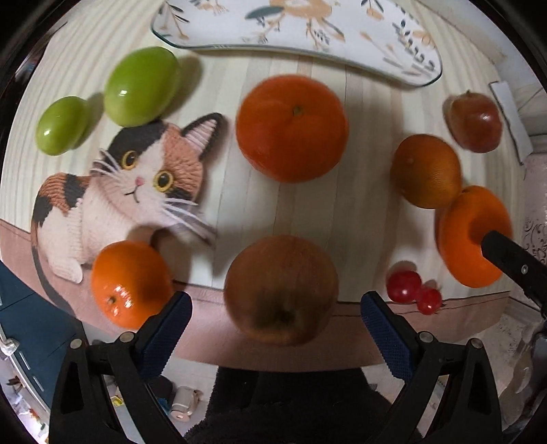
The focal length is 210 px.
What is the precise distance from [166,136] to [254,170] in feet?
0.24

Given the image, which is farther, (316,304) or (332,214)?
(332,214)

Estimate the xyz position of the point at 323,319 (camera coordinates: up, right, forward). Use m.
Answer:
(-0.043, 0.024, 0.095)

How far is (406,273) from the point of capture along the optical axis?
0.14 meters

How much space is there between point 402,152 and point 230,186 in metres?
0.12

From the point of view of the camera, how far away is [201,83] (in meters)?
0.13

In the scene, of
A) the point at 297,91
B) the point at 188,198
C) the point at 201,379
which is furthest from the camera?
the point at 201,379

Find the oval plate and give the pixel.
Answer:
[393, 38]

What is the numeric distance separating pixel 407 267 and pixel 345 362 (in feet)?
0.34

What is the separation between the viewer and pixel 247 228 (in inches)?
5.59

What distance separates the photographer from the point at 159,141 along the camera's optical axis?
0.428ft

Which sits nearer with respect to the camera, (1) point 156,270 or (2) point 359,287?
(1) point 156,270

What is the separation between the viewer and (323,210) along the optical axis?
0.471ft

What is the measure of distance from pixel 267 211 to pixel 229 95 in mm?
94

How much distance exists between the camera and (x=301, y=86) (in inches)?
3.47

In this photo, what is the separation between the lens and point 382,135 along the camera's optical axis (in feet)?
0.46

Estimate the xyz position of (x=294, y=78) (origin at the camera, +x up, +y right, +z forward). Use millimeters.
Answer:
(82, 11, 90)

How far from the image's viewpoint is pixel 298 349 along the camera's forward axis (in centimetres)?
15.5
